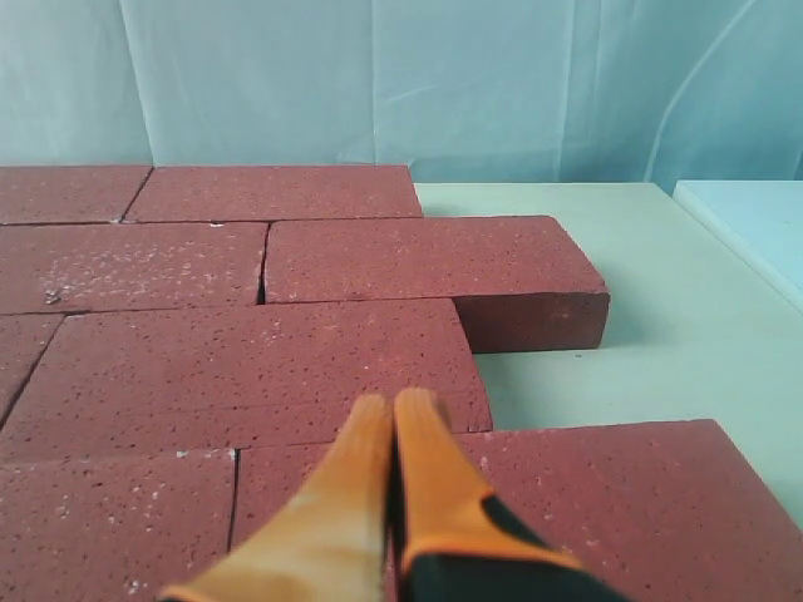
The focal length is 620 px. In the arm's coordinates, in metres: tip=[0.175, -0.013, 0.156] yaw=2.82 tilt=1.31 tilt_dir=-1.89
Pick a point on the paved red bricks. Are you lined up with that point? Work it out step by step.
Paved red bricks: at (250, 364)
Going straight down, the gripper lands: below the image
Offset right in the image ≈ -0.079 m
Offset up in the image ≈ 0.171 m
Image right, in the arm's axes = (cos(yaw), sin(yaw)) = (cos(2.82), sin(2.82)) = (-0.949, 0.316)
Image up, in the arm's axes = (-sin(yaw), cos(yaw)) = (-0.316, -0.949)
Move = offset right × image right + offset up × image up = -0.079 × (-0.949, 0.316) + 0.171 × (-0.316, -0.949) = (0.021, -0.187) m
Goal = tip + move = (0.175, -0.013) + (0.021, -0.187) = (0.196, -0.200) m
Distance to move = √(0.021² + (-0.187)²) = 0.188 m
Lined up (within 0.02 m)? 0.188 ≥ 0.02, so no
